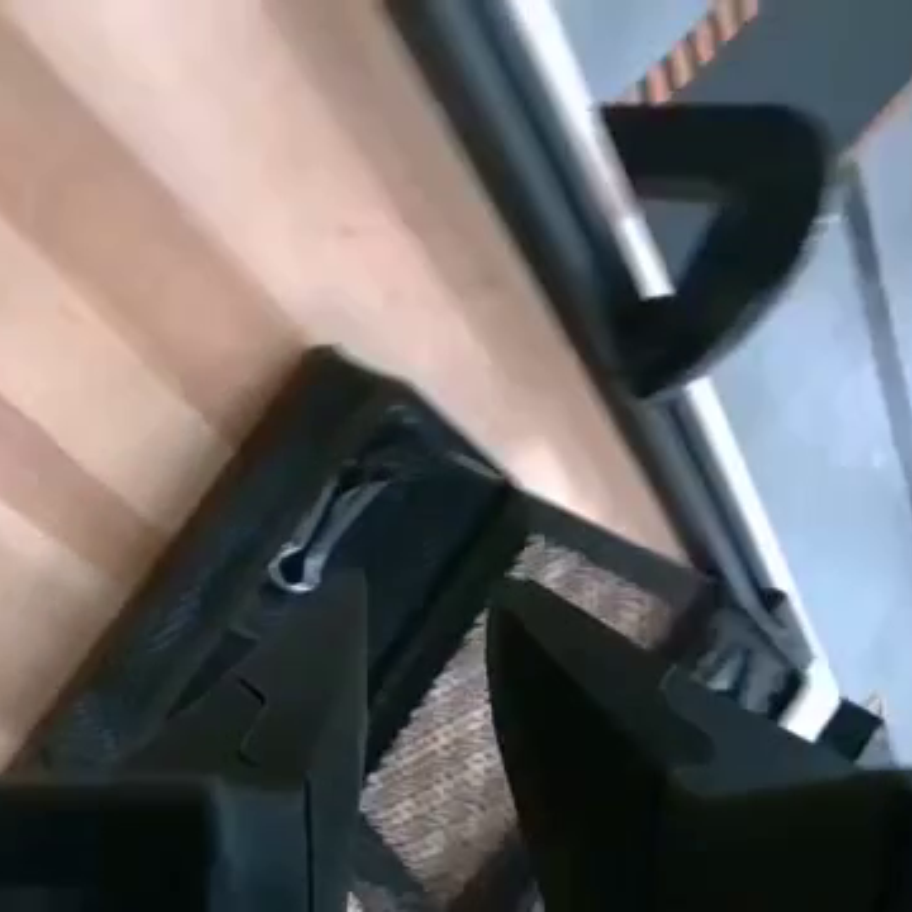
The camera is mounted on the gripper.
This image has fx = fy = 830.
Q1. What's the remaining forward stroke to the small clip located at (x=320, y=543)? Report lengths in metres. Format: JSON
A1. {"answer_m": 0.089}

